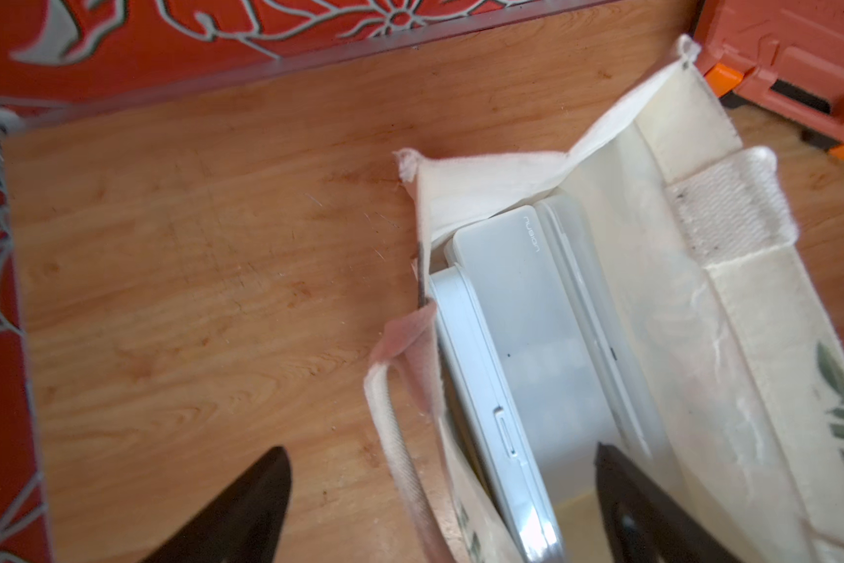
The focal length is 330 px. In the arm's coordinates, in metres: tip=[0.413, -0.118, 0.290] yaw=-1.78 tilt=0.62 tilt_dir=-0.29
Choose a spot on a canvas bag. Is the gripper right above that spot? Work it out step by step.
Canvas bag: pixel (771, 429)
Where the gripper would land: (424, 364)
Gap right in the picture ~ 0.157 m
Gap up in the picture ~ -0.008 m
Picture right, in the arm's axes = (cos(yaw), sin(yaw)) = (cos(-1.78), sin(-1.78)) = (-0.208, -0.978)
Picture up, in the arm's axes = (-sin(yaw), cos(yaw)) = (0.978, -0.208)
Move = gap right * picture right + gap up * picture up = 0.157 * (-0.208, -0.978) + (-0.008) * (0.978, -0.208) = (-0.040, -0.152) m
Target = tip + move = (0.413, -0.118) + (-0.040, -0.152) = (0.373, -0.270) m
Length of the move = sqrt((-0.040)**2 + (-0.152)**2) = 0.157 m
Lined up (within 0.02 m)? 0.157 >= 0.02, so no
